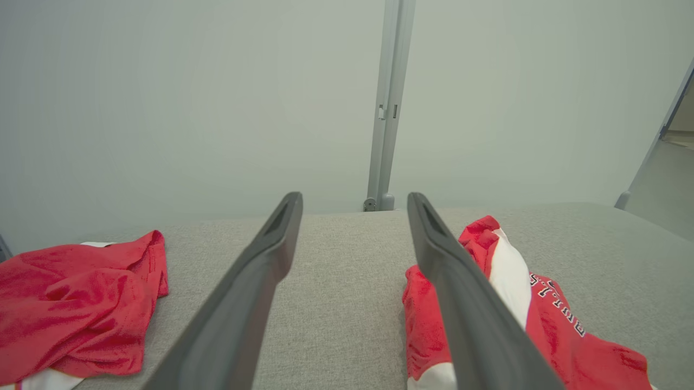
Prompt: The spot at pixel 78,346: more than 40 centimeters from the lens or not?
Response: no

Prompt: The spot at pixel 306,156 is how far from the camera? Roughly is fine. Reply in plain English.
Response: Judging by eye, the spot at pixel 306,156 is 68 centimeters from the camera.

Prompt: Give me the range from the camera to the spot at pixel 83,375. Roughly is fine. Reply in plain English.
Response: The spot at pixel 83,375 lies at roughly 19 centimeters from the camera.

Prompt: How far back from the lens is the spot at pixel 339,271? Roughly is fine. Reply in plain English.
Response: In camera coordinates, the spot at pixel 339,271 has a depth of 31 centimeters.

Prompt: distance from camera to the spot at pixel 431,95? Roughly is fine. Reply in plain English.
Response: Judging by eye, the spot at pixel 431,95 is 68 centimeters from the camera.

